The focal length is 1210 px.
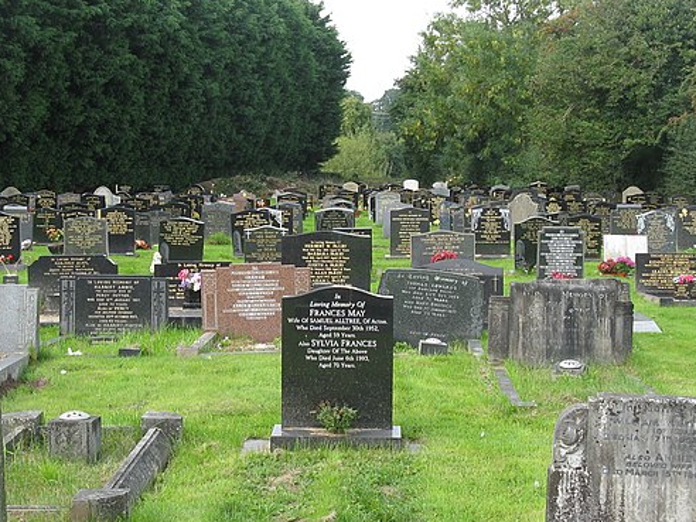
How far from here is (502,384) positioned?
40.6 feet

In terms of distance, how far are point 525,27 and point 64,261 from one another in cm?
5214

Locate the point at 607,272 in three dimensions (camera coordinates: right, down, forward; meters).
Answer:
(4.81, 0.21, 22.86)

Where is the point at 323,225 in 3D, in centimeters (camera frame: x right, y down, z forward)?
(-59, -84, 2895)

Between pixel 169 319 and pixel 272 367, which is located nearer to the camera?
pixel 272 367

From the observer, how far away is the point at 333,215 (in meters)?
29.0

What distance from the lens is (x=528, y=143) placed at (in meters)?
65.0

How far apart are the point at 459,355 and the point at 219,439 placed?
4.75 meters

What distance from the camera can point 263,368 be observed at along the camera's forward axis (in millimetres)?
13387

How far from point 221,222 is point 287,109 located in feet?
128

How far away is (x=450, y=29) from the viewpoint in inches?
2703

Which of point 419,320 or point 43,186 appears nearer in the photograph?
point 419,320

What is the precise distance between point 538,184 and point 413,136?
68.9 ft

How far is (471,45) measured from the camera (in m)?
65.5

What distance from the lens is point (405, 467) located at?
30.3 feet

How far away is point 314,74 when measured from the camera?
73214 mm

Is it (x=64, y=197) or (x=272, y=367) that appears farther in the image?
(x=64, y=197)

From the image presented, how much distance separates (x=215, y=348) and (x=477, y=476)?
6.60 meters

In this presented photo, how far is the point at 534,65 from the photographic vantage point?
208 ft

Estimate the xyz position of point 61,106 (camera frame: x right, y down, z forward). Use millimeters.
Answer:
(-11851, -6386, 49639)

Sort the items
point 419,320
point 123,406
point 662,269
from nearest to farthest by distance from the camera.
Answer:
point 123,406 → point 419,320 → point 662,269

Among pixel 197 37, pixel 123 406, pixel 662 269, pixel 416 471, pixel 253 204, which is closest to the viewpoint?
pixel 416 471

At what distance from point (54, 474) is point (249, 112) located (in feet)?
184
